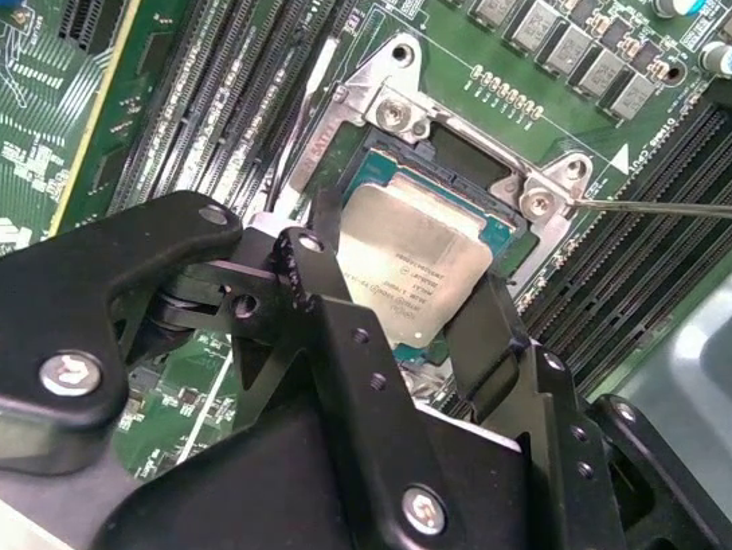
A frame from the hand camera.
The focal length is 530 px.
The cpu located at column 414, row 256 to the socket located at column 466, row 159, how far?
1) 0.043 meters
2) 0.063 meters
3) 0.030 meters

3) 0.030 meters

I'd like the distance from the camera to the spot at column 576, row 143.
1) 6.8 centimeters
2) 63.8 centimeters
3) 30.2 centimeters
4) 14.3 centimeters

4) 14.3 centimeters

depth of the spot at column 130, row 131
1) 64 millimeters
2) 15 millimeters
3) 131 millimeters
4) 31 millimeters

3) 131 millimeters

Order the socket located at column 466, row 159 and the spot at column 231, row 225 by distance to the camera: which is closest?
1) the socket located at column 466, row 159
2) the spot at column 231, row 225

2) the spot at column 231, row 225

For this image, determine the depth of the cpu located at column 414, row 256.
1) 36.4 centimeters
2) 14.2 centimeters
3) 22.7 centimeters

2) 14.2 centimeters

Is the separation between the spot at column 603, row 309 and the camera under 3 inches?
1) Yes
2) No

2) No

